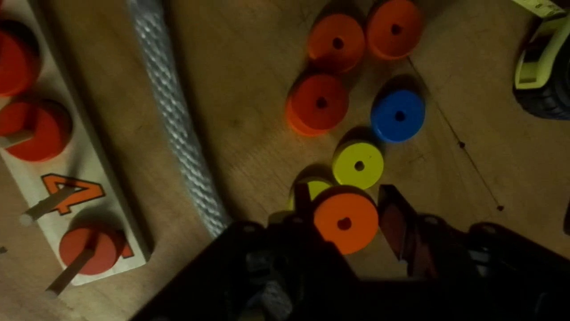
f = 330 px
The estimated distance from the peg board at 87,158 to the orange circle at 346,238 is 6.5 in.
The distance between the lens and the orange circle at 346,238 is 6.5 in.
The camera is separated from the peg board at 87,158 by 8.0 in.
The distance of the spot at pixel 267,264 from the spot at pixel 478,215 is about 8.6 in.
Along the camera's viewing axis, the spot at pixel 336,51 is 8.2 in out.
